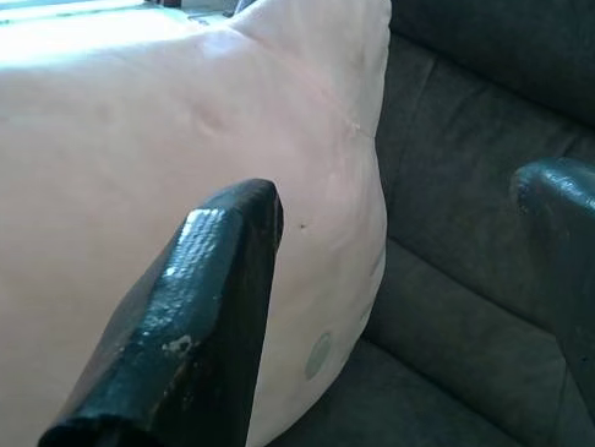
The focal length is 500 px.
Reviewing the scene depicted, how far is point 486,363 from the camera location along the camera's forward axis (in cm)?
51.6

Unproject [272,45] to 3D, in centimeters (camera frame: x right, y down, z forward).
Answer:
(-1.5, -10.4, 28.2)

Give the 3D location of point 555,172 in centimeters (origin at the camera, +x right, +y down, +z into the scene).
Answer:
(4.6, -0.9, 8.6)

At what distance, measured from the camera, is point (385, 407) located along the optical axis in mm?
515

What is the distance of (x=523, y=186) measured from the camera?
0.10 metres

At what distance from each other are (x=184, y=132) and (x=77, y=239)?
0.07m

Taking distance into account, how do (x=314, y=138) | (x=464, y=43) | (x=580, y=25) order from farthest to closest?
(x=464, y=43) > (x=580, y=25) > (x=314, y=138)

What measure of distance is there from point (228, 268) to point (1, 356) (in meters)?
0.16

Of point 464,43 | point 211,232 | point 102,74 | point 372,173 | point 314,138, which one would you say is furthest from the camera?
point 464,43

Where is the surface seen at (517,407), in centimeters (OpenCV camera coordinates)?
(22.9, 19.1, 51.4)

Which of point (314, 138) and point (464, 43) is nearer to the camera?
point (314, 138)

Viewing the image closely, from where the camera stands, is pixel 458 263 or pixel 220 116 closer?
pixel 220 116

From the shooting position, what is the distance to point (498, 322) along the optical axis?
50.6cm

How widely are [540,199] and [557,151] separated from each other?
0.43 m

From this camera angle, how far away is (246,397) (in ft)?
0.25

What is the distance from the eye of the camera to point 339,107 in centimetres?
30.6

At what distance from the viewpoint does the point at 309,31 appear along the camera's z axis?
289mm

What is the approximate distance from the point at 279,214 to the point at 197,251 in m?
0.04

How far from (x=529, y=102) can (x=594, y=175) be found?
0.44 metres

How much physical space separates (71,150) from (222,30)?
0.391 feet

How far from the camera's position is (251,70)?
0.883 ft

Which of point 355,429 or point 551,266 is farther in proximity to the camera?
point 355,429

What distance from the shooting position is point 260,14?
28.2 centimetres
